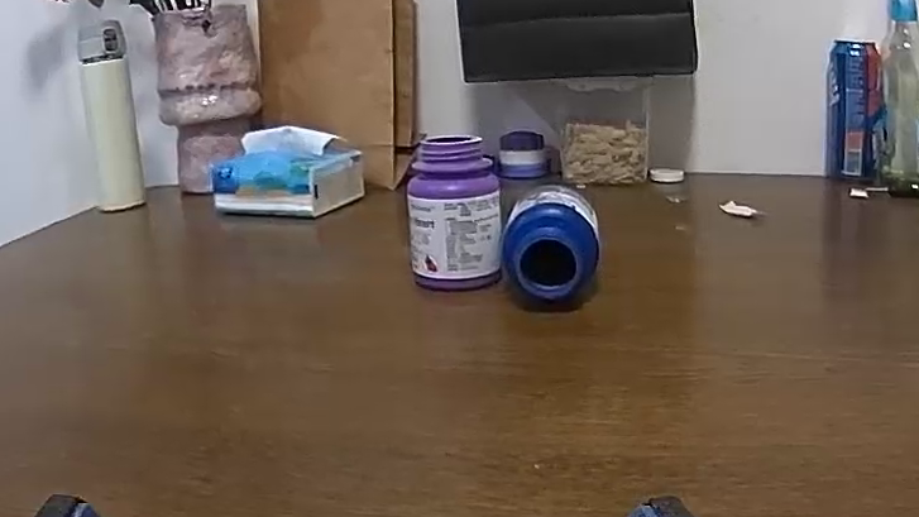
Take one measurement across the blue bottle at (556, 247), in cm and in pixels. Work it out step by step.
Actual span ≈ 6.3 cm
Endpoints: (501, 247), (602, 247)
Apparent span = 602 - 501 = 101 px
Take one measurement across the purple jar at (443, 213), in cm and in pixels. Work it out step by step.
Actual span ≈ 6.5 cm
Endpoints: (405, 216), (503, 209)
Apparent span = sqrt((503 - 405)^2 + (216 - 209)^2) = 98 px
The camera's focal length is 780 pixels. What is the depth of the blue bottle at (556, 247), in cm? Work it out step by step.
Distance = focal length * actual span / apparent span = 780 * 6.3 / 101 = 48.7 cm
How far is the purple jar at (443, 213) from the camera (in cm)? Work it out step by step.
Distance = focal length * actual span / apparent span = 780 * 6.5 / 98 = 51.7 cm
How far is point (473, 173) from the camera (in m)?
0.505
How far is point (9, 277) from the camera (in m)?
0.669
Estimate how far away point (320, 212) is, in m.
0.781
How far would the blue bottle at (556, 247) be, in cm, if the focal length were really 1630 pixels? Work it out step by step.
Distance = focal length * actual span / apparent span = 1630 * 6.3 / 101 = 101.7 cm
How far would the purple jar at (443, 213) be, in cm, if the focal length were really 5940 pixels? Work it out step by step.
Distance = focal length * actual span / apparent span = 5940 * 6.5 / 98 = 394.0 cm
